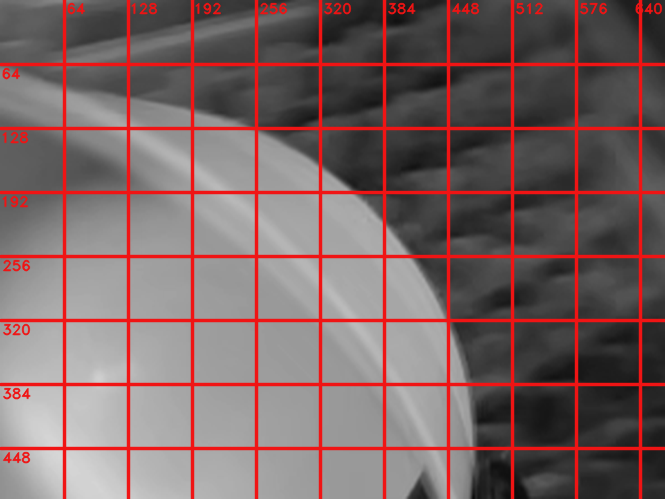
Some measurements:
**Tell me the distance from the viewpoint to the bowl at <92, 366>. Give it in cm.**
About 15.8 cm

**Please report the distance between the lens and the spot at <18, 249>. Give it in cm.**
About 15.0 cm

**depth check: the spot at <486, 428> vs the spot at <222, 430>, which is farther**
The spot at <486, 428>

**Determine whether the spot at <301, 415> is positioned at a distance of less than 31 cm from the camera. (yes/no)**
Yes

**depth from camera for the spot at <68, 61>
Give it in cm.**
About 41.4 cm

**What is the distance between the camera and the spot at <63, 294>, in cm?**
About 15.5 cm

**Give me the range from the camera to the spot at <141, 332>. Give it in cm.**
About 15.8 cm

